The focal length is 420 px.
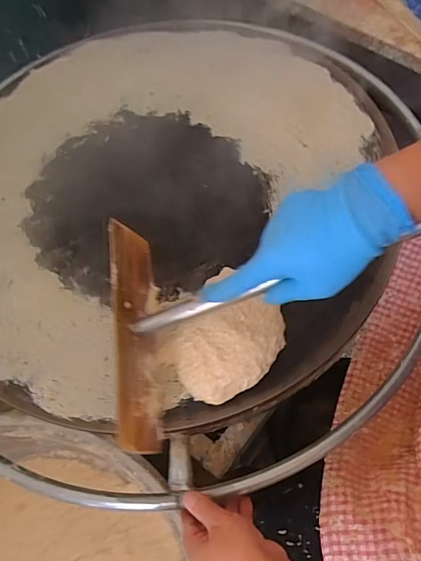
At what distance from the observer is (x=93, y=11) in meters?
1.118

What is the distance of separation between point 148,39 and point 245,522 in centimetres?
65.7

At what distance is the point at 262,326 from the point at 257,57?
1.367 feet

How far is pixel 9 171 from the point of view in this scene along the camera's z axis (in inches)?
24.30

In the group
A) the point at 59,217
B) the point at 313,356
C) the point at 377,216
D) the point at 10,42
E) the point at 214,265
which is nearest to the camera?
the point at 377,216

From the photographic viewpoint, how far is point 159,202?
0.555m

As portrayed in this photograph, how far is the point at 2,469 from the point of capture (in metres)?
0.457

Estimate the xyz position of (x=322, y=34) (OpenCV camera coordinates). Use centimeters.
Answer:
(17.8, -36.3, 70.3)

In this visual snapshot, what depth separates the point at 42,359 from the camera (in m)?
0.472

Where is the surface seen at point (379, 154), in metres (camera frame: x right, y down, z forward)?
(0.211, -0.149, 0.532)

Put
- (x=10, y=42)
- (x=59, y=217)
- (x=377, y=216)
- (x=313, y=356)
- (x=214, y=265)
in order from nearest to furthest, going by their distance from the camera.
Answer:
(x=377, y=216), (x=313, y=356), (x=214, y=265), (x=59, y=217), (x=10, y=42)

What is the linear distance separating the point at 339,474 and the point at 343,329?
16.5cm

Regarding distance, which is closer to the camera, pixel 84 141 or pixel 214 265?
pixel 214 265

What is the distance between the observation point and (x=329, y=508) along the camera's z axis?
40.8cm

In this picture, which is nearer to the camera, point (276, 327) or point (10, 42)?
point (276, 327)

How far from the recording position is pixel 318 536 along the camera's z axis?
395mm

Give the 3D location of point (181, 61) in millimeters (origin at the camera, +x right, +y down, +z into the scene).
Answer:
(-31, -291, 662)

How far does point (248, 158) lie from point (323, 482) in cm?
40.0

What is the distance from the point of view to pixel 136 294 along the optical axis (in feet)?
1.503

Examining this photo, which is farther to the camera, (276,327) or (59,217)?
(59,217)

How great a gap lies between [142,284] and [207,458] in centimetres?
29.6

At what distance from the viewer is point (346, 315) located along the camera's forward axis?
0.436 metres

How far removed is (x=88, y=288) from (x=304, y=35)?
51.7 cm
